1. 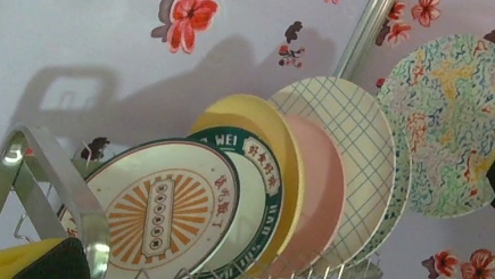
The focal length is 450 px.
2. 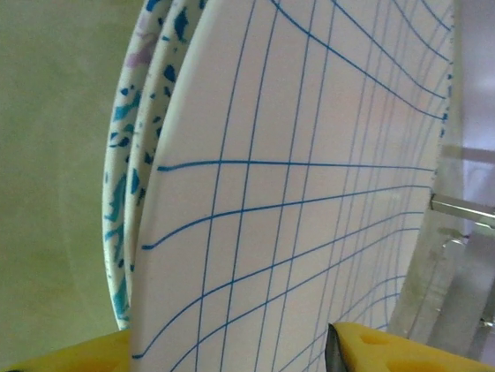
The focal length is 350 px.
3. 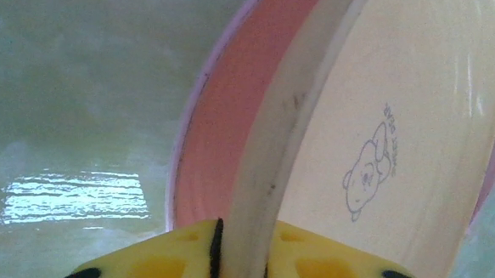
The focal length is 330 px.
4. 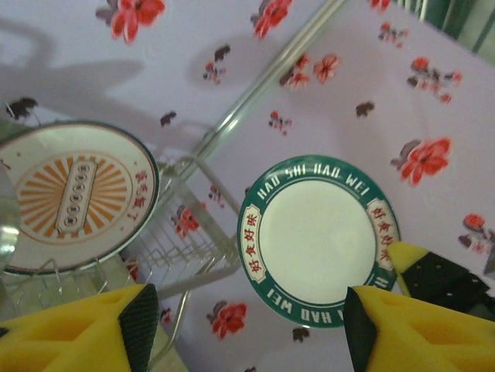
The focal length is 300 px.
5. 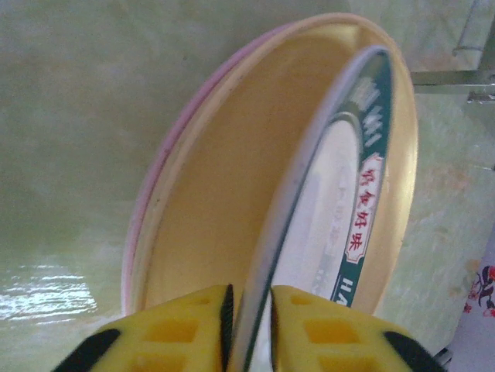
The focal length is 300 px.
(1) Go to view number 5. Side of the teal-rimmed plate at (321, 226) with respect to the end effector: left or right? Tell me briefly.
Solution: For the teal-rimmed plate at (321, 226), it's right.
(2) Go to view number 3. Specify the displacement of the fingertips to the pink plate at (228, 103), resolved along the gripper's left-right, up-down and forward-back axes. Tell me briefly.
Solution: The pink plate at (228, 103) is 0.5 cm left, 1.4 cm up and 4.3 cm forward.
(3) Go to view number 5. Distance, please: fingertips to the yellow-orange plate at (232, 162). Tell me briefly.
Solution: 5.5 cm in a straight line.
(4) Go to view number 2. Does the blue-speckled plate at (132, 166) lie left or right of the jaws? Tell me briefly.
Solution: Confirmed: left.
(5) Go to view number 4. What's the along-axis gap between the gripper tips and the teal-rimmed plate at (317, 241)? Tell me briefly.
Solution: That'd be 18.8 cm.
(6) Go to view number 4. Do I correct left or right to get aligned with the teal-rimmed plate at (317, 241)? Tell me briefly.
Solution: Right.
